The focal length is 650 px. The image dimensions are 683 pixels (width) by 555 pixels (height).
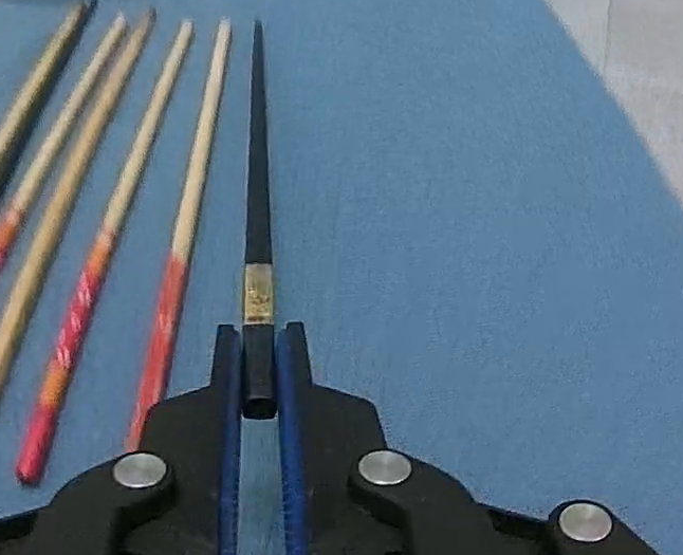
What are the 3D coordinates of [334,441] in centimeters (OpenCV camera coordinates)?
(-0.1, 2.2, 8.6)

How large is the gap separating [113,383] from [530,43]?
24.0cm

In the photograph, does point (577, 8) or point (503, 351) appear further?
point (577, 8)

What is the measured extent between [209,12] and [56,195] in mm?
154

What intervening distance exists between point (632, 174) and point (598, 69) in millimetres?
1133

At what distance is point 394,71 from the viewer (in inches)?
10.72

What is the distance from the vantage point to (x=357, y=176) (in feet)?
0.75

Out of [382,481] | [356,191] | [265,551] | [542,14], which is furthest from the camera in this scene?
[542,14]

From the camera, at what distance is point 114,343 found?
0.590 ft

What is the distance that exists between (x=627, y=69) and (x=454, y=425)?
127.7cm

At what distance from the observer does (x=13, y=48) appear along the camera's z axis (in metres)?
0.30

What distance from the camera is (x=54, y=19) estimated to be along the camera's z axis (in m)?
0.32

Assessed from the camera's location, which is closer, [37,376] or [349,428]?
[349,428]

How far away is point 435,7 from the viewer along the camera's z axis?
316mm

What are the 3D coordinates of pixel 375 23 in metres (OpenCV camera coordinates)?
(0.019, -0.123, 0.302)

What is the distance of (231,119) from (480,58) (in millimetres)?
118

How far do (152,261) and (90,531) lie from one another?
0.14 m

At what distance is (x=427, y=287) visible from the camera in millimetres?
194

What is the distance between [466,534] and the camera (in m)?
0.07

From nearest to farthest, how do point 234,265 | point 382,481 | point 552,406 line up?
1. point 382,481
2. point 552,406
3. point 234,265

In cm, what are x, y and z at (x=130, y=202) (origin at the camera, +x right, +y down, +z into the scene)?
(-7.4, -2.5, 21.8)

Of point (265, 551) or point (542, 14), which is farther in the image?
point (542, 14)

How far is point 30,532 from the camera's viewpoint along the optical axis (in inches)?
2.64
